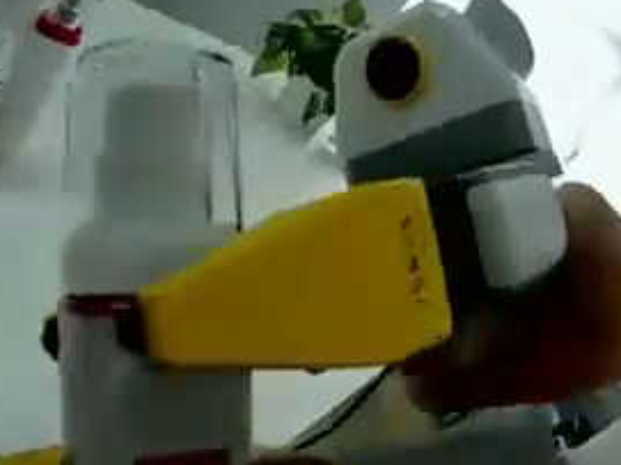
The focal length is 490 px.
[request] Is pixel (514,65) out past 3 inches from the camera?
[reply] Yes.
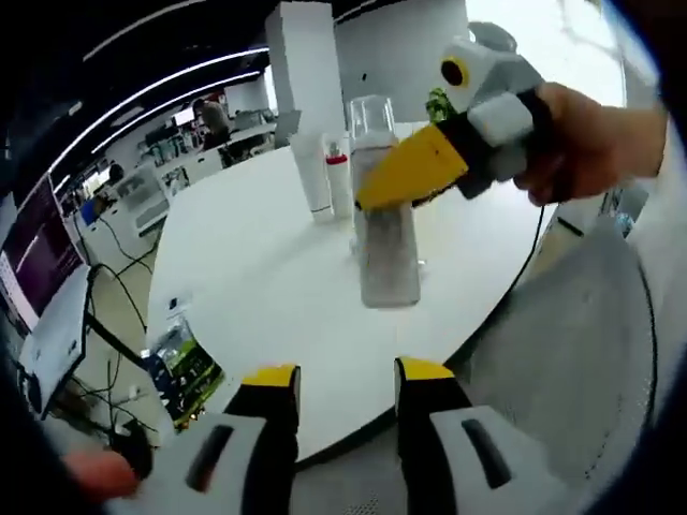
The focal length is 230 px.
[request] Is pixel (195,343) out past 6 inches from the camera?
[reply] Yes.
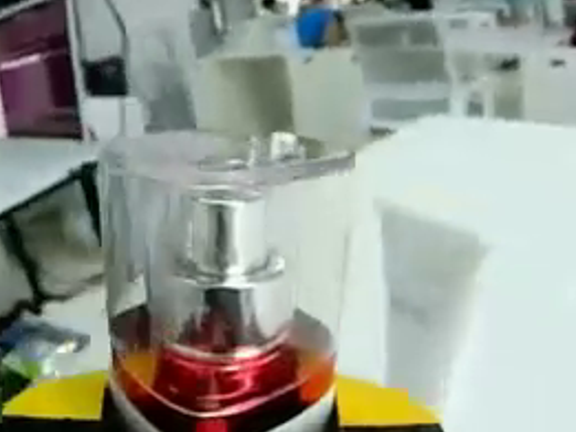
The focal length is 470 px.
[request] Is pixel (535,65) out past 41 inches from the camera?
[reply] Yes.
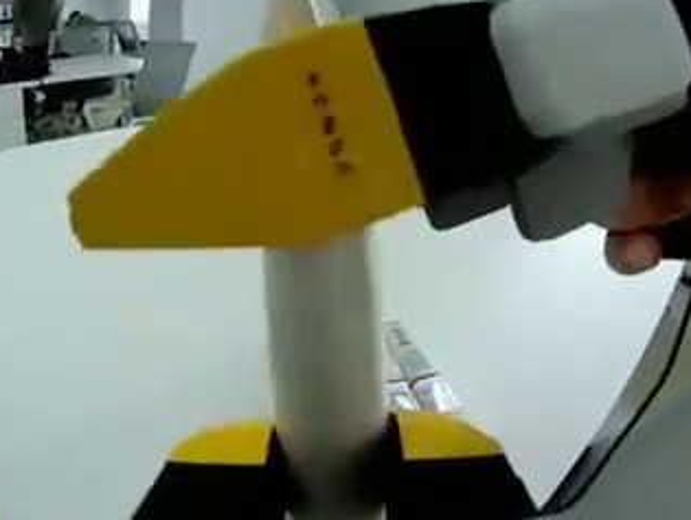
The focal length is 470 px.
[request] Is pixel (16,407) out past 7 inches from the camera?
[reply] Yes.
